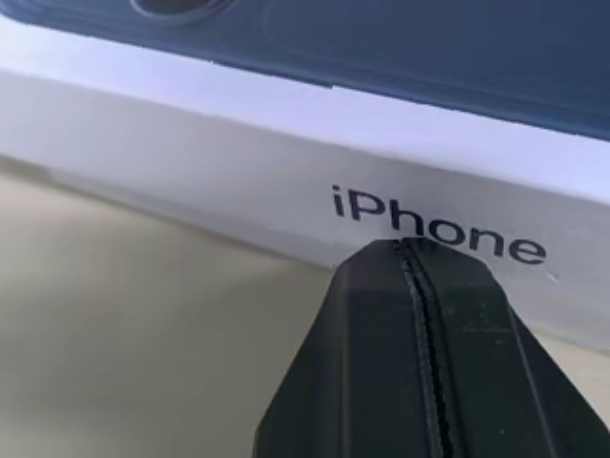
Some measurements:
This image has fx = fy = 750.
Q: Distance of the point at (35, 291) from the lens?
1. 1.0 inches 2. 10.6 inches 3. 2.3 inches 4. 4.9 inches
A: 4.
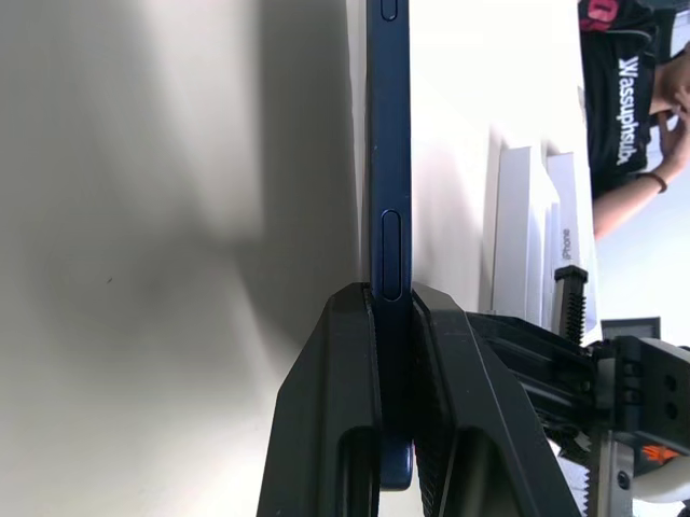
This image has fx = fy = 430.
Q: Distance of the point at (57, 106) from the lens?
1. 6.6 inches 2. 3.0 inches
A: 2.
